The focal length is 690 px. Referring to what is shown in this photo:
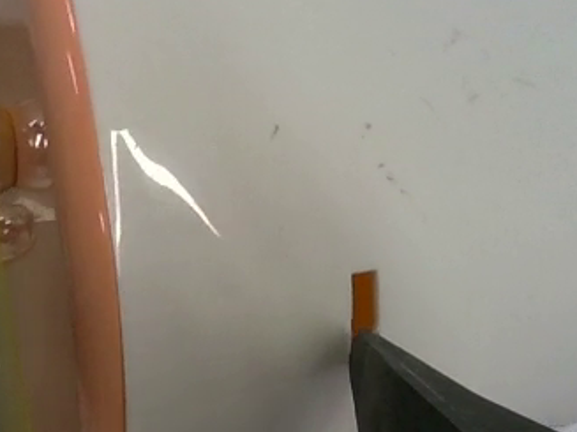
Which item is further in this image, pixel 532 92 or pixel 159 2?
pixel 532 92

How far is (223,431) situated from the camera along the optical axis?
13.8 cm

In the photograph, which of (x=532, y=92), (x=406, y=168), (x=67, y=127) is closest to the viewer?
(x=67, y=127)

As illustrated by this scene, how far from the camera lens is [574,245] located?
18.4 centimetres

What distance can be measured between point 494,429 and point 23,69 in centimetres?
10.9

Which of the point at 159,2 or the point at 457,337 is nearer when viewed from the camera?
the point at 159,2

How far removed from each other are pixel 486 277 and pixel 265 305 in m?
0.059

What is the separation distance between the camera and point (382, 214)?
0.153 metres

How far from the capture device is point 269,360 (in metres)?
0.139

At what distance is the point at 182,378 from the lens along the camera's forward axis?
130 millimetres

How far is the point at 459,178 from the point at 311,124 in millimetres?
40

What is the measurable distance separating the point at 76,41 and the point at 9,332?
0.103m

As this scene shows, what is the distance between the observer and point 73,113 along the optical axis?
123mm

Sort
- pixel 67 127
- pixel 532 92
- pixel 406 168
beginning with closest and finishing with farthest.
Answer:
pixel 67 127 < pixel 406 168 < pixel 532 92

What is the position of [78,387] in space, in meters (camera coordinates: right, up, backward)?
(-0.041, -0.033, -0.128)

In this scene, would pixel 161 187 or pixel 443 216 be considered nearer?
pixel 161 187

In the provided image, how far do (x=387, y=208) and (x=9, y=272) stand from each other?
4.00 inches

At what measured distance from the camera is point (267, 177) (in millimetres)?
139

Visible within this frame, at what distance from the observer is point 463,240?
16.5 centimetres

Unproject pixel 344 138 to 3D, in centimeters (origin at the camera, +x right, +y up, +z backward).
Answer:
(1.1, 1.6, -15.1)

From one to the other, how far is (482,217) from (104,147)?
9.1cm

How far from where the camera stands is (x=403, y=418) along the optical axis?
0.116 m

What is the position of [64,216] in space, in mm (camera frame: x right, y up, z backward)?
(-42, 0, -125)
